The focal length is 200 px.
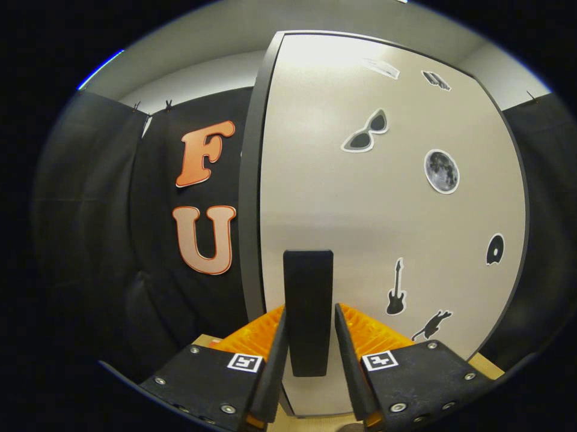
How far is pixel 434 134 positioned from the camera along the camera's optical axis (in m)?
0.133

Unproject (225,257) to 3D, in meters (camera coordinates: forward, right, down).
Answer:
(0.711, -0.242, 0.176)

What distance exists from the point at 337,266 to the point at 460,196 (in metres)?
0.138

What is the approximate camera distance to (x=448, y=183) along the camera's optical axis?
0.132m

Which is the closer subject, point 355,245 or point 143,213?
point 355,245

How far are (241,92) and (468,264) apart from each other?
3.328 ft

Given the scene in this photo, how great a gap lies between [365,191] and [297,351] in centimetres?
14.9

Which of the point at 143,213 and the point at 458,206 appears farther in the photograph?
the point at 143,213

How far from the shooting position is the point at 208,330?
0.731 m

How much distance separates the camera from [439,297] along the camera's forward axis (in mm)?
131

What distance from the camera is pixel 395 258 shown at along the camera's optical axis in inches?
5.47

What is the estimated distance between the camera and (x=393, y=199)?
14.0 centimetres

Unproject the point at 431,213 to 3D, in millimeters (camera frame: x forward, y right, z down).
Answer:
(135, 119, -3)

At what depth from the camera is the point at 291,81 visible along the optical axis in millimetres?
154

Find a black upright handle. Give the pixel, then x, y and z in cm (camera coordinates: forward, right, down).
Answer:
[308,276], at (11.3, 1.2, 4.2)

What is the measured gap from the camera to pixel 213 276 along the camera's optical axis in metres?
0.725

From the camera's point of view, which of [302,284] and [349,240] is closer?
[302,284]

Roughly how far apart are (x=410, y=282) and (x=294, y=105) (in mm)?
208
